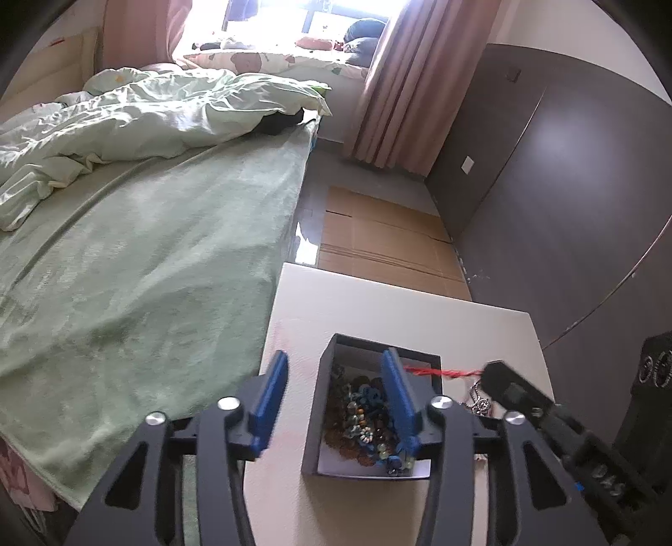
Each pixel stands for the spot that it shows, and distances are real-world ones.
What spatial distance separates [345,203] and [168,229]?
3.376 feet

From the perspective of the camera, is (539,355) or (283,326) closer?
(283,326)

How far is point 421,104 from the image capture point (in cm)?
116.5

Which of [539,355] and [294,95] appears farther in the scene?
[294,95]

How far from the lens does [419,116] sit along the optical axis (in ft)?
4.045

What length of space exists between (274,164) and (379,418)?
48.5cm

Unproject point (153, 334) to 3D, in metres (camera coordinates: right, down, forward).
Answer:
(-0.186, 0.048, 0.213)

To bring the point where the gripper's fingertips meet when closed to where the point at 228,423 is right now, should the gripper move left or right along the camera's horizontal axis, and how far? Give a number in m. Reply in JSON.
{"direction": "left", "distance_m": 0.034}

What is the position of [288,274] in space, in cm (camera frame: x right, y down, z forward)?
(-5.7, -1.7, 30.7)

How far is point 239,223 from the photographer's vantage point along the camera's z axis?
339 mm

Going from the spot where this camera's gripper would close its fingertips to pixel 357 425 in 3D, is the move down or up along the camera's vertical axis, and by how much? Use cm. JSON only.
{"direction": "down", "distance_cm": 7.6}

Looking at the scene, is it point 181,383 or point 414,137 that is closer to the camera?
point 181,383

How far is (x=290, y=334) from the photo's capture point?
0.260m

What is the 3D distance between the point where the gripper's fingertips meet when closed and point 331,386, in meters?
0.093

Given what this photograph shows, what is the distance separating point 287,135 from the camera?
59.1 cm

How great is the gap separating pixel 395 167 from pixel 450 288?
3.317ft

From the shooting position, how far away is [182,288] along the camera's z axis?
0.253 metres

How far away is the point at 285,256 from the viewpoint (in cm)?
36.3

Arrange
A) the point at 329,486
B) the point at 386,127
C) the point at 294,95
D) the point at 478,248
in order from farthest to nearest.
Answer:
the point at 386,127
the point at 478,248
the point at 294,95
the point at 329,486

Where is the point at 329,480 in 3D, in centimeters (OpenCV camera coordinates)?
(-0.5, 16.7, 17.9)

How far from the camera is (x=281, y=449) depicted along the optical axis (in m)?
0.188

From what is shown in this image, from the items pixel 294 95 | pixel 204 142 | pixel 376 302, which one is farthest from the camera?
pixel 294 95

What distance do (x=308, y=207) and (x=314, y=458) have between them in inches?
43.55

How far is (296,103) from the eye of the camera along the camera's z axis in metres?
0.565

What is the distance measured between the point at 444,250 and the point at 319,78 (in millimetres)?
1234

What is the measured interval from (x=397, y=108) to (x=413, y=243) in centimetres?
81.0

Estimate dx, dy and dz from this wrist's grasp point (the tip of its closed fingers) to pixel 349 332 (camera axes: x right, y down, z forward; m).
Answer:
(0.016, 0.014, 0.151)
